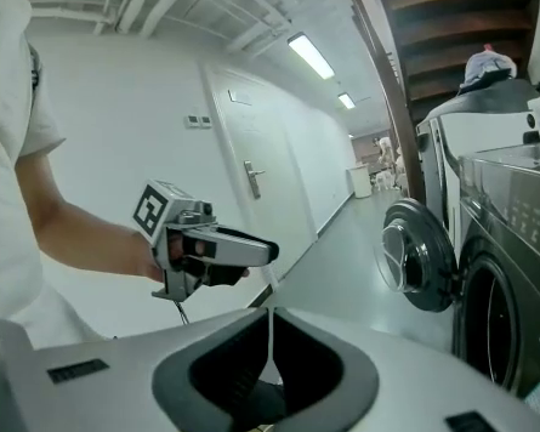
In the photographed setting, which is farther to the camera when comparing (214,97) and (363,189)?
(363,189)

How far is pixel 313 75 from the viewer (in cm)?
286.7

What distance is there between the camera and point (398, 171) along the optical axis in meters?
1.910

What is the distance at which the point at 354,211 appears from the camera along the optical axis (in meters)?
3.173

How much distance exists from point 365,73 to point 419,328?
417.9cm

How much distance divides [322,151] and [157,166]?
2822 millimetres

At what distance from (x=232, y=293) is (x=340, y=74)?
158.29 inches

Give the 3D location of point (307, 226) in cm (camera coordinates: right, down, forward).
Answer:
(47.6, 13.0, 227.6)

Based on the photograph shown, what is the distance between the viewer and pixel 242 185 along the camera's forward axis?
147.2 centimetres

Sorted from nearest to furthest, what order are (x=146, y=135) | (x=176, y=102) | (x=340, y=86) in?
(x=146, y=135), (x=176, y=102), (x=340, y=86)

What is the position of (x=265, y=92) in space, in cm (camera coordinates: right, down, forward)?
(-6.4, -150.0, 199.1)

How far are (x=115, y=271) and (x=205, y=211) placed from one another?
0.182 metres

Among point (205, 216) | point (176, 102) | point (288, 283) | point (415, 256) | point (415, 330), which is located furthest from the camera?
point (288, 283)

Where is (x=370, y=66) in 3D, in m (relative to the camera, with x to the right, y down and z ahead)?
(1.836, -2.784, 2.564)

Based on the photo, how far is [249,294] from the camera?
1374 mm

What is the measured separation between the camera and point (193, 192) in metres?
1.138

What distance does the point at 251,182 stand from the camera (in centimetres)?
158.2

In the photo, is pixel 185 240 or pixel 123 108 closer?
pixel 185 240

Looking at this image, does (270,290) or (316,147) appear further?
(316,147)

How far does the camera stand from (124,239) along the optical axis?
0.231 meters

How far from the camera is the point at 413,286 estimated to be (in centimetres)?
57.3

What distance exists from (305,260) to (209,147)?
4.891 feet

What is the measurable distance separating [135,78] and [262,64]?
181.4cm
